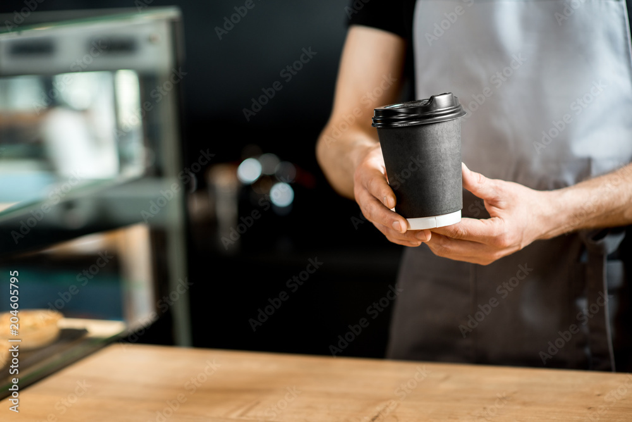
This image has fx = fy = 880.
(1) Along its longest axis, how long is the black paper cup located at x=423, y=159?
Solution: I'd guess 12.5 cm.
(2) how wide the black paper cup located at x=423, y=159 is?
Solution: I'd put it at 7.5 cm.
(3) Tell me the actual length of the black plastic lid.
Solution: I make the black plastic lid about 8.5 cm.
